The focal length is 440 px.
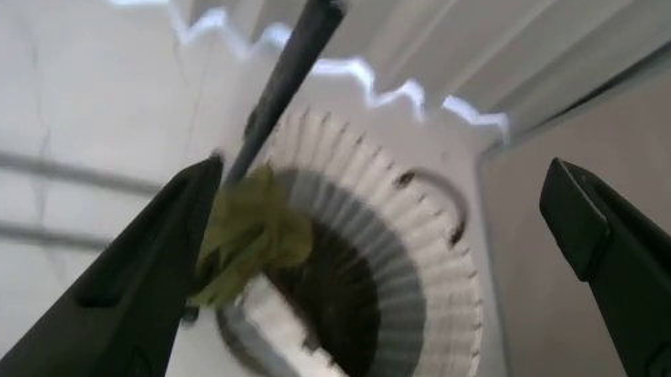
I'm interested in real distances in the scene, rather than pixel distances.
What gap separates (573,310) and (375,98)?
0.832m

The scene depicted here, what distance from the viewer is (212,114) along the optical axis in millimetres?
1143

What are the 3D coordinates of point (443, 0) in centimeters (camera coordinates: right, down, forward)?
(27.0, -46.9, 106.4)

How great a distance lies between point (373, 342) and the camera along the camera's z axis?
924mm

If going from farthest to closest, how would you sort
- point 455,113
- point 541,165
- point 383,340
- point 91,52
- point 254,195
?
1. point 455,113
2. point 541,165
3. point 91,52
4. point 383,340
5. point 254,195

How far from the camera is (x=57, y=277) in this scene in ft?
2.846

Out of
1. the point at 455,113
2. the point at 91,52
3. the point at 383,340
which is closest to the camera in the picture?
the point at 383,340

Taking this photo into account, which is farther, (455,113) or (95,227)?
(455,113)

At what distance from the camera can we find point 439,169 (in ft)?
4.630

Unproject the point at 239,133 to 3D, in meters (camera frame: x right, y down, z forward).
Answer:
(-0.253, -0.146, 1.153)

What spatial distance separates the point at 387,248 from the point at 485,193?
676 millimetres

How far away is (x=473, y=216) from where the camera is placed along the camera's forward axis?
1.399 meters

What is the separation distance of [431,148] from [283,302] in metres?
0.999

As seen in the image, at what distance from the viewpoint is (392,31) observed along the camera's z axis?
3.965 ft

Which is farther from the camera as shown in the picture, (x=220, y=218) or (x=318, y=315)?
(x=318, y=315)

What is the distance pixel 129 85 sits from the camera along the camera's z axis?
107.9 cm

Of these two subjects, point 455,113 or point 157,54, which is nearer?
point 157,54

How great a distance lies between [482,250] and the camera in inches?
53.38

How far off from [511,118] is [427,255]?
93.4 centimetres

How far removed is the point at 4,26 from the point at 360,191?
0.914 meters

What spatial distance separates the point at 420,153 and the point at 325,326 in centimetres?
66.0

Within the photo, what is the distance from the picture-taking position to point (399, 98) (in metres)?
1.434

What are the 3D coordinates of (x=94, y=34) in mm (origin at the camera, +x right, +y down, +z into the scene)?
(-603, -387, 1089)
